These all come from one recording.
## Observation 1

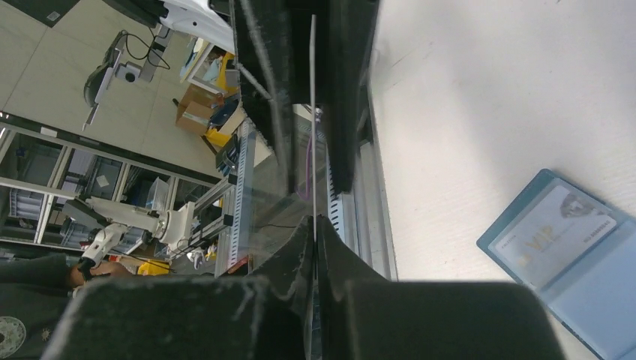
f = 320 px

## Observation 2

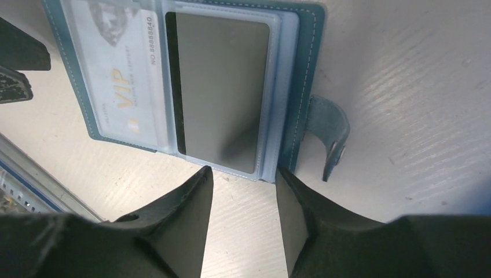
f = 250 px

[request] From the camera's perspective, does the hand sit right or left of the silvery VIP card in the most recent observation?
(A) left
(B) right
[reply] B
